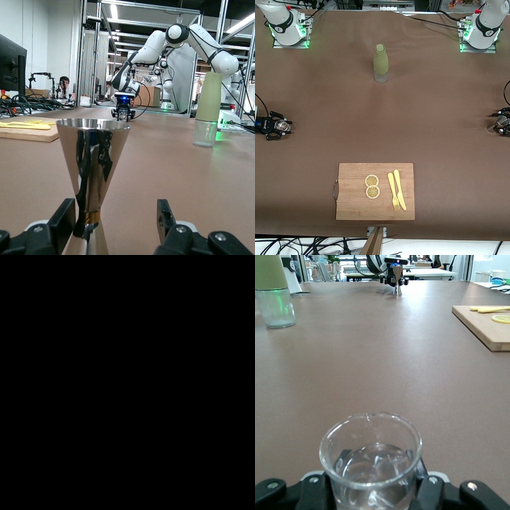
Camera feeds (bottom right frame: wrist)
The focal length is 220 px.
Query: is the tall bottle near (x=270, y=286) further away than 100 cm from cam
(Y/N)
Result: N
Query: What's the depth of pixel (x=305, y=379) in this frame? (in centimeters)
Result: About 29.2 cm from the camera.
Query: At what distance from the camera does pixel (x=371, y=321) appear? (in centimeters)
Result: 56.0 cm.
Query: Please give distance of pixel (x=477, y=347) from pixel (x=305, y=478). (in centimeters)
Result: Looks like 35.1 cm.
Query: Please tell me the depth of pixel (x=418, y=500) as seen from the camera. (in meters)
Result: Roughly 0.093 m from the viewpoint.
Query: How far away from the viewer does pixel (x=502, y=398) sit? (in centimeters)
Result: The depth is 23.7 cm.
